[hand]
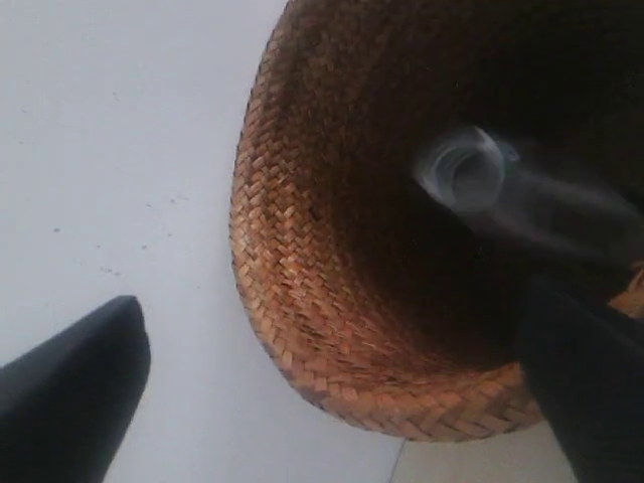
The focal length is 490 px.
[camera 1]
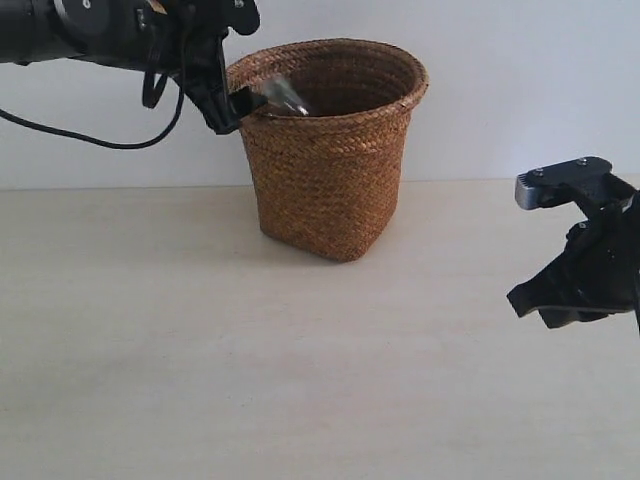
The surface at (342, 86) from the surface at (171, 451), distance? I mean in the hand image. approximately 235 millimeters
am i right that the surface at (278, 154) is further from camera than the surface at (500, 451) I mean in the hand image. no
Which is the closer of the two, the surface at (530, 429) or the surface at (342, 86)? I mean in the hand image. the surface at (342, 86)
